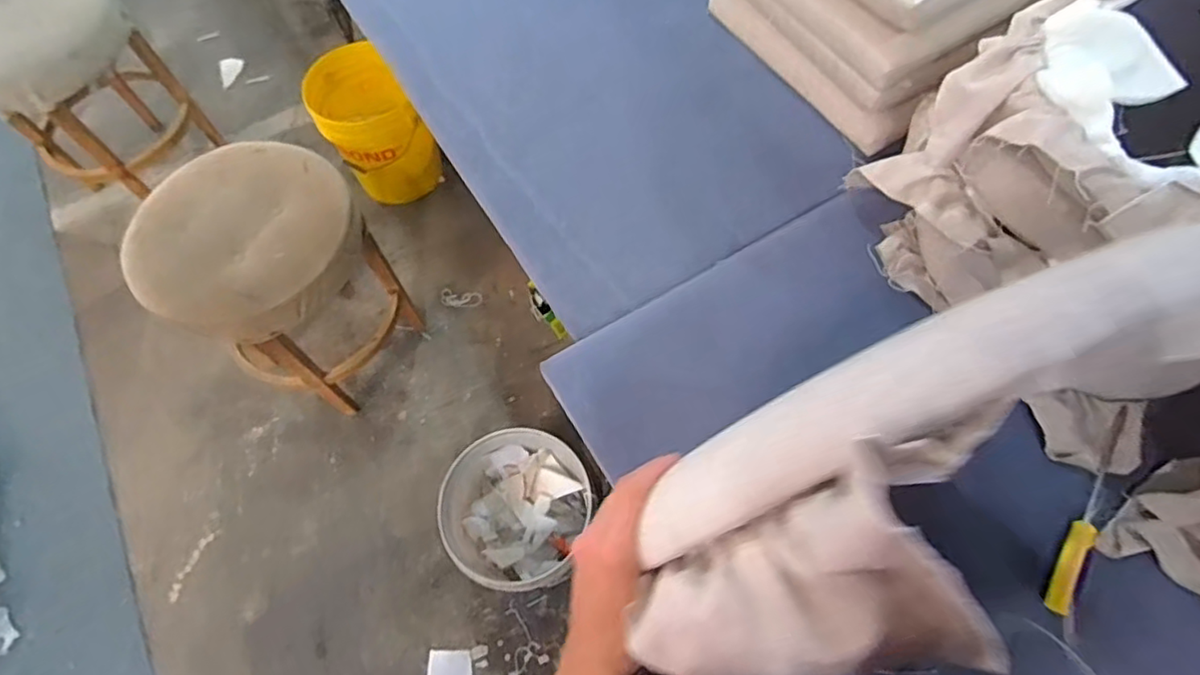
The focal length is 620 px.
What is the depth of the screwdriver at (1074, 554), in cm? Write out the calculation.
Edges: (1102, 474), (1054, 613)
Actual size parallel to the image plane ≈ 17.5 cm
Size in pixels = sqrt((1102 - 1054)^2 + (613 - 474)^2) = 147 px
Depth = focal length * actual size / size in pixels = 620 * 17.5 / 147 = 73.8 cm
